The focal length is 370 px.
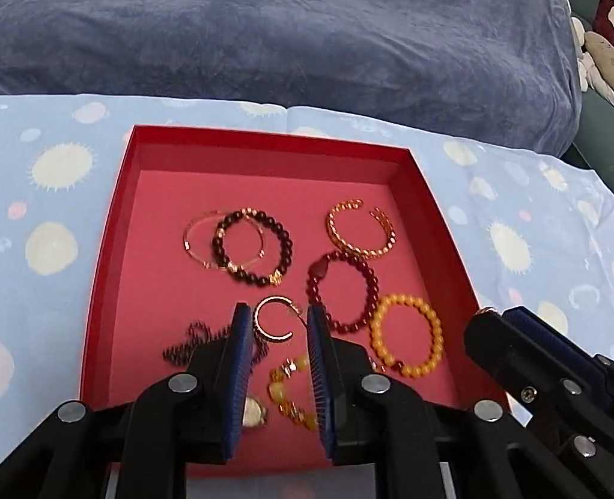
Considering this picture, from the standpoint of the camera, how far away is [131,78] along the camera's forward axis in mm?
665

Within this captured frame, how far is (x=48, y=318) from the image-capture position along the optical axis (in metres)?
0.202

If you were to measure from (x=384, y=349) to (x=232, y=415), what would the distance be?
0.617 feet

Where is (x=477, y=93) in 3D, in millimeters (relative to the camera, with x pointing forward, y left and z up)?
(849, -465, 403)

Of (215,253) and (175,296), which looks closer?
(175,296)

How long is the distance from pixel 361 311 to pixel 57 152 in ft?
1.010

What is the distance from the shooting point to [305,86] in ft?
2.515

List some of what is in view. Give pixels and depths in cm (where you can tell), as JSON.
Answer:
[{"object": "red tray", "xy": [157, 139], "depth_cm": 26.8}, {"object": "bracelets", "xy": [343, 292]}]

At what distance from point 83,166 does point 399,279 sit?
0.293 meters

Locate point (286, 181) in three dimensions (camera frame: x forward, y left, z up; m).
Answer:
(0.326, 0.018, 0.061)

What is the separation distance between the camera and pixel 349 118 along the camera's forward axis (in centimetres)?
42.1

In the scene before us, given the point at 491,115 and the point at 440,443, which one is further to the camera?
the point at 491,115

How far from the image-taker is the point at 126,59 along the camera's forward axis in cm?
63.5

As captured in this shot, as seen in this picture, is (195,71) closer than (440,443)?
No

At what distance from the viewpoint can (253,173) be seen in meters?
0.317

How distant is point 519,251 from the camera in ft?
1.170

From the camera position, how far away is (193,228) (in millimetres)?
273

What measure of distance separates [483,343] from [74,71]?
0.857m
